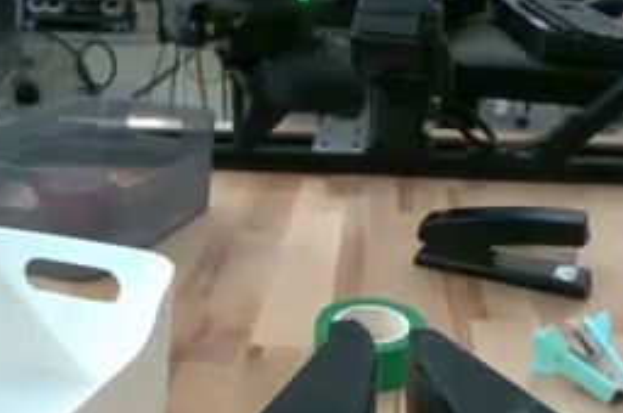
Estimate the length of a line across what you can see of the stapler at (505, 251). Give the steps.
Real span ≈ 5.1 cm
Endpoints: (502, 280), (512, 207)
Span in pixels = √((512 - 502)² + (280 - 207)²) = 74 px
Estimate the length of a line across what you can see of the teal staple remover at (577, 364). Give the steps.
Real span ≈ 4.6 cm
Endpoints: (538, 375), (618, 354)
Span in pixels = √((618 - 538)² + (375 - 354)²) = 83 px
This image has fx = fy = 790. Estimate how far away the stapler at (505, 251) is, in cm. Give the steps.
Depth = focal length × real span / span in pixels = 790 × 5.1 / 74 = 54.4 cm
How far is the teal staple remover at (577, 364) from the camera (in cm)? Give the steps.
Depth = focal length × real span / span in pixels = 790 × 4.6 / 83 = 43.8 cm
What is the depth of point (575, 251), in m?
0.580
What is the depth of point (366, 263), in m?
0.571
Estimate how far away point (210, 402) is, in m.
0.419
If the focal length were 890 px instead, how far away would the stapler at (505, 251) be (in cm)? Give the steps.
Depth = focal length × real span / span in pixels = 890 × 5.1 / 74 = 61.3 cm
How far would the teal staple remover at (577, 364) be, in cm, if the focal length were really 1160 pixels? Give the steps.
Depth = focal length × real span / span in pixels = 1160 × 4.6 / 83 = 64.3 cm
